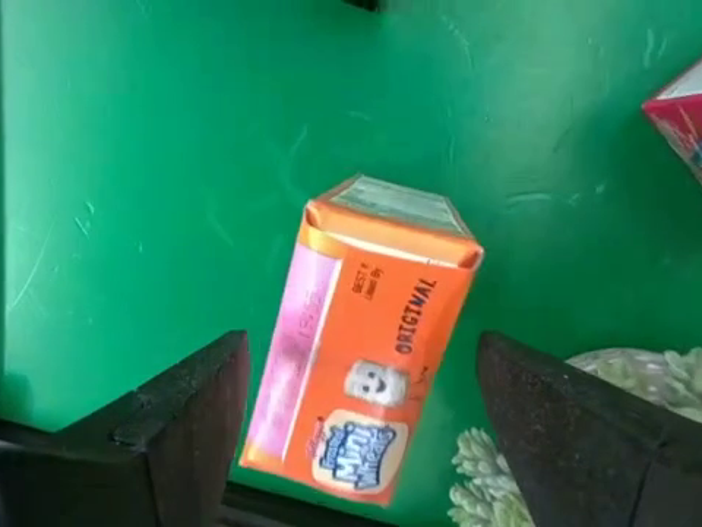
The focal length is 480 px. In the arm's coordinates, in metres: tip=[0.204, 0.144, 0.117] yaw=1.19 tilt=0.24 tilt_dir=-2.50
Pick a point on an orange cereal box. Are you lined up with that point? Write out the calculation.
Orange cereal box: pixel (370, 359)
Where the gripper would land: (365, 350)
Offset right in the image ≈ 0.001 m
Offset up in the image ≈ -0.002 m
Image right, in the arm's axes = (cos(yaw), sin(yaw)) = (cos(1.19), sin(1.19)) = (0.372, 0.928)
Image up, in the arm's axes = (-sin(yaw), cos(yaw)) = (-0.928, 0.372)
Move = offset right × image right + offset up × image up = 0.001 × (0.372, 0.928) + (-0.002) × (-0.928, 0.372) = (0.002, 0.000) m
Target = tip + move = (0.204, 0.144) + (0.002, 0.000) = (0.206, 0.144) m
Length of the move = √(0.002² + 0.000²) = 0.002 m
Lined up (within 0.02 m)? 0.002 < 0.02, so yes
